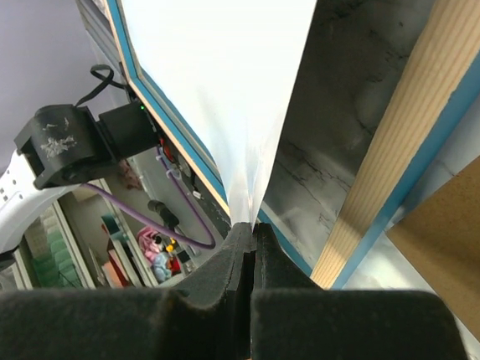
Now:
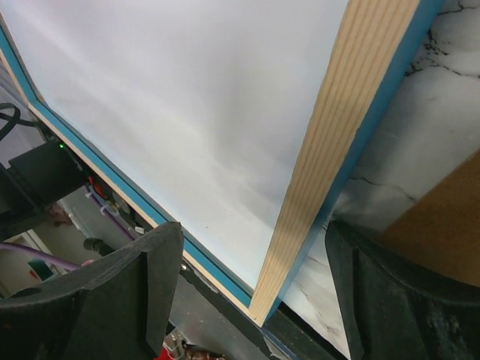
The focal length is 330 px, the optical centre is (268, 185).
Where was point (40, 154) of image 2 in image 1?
[124, 112]
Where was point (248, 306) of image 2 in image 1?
hidden
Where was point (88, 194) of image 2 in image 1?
[158, 157]
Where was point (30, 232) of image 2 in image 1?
[106, 190]
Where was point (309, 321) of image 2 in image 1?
hidden
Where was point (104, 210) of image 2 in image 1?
[169, 173]
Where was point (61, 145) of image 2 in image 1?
[142, 107]
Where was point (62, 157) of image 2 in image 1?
[141, 118]
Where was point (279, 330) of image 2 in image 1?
hidden
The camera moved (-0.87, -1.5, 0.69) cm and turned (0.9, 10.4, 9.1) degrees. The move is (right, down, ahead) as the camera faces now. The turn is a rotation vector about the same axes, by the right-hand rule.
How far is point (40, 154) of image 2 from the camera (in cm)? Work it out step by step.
In image 1: (124, 112)
Lens distortion: small
Without the rotation = (124, 112) rotated by (-0.9, -10.4, -9.1) degrees = (36, 141)
Disparity in y = 141 − 154 = -13 px
Pixels from centre = 141 − 185 = -44 px
Depth = (focal length × move down − pixels from centre × move ahead) / disparity = (330 × (-1.5) − (-44) × 0.69) / (-13) = (-495 − (-30.36)) / (-13) = -464.64 / (-13) = 35.7 cm
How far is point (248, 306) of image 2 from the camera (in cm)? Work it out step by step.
In image 1: hidden, so can't triangulate
Depth ≈ 24.3 cm
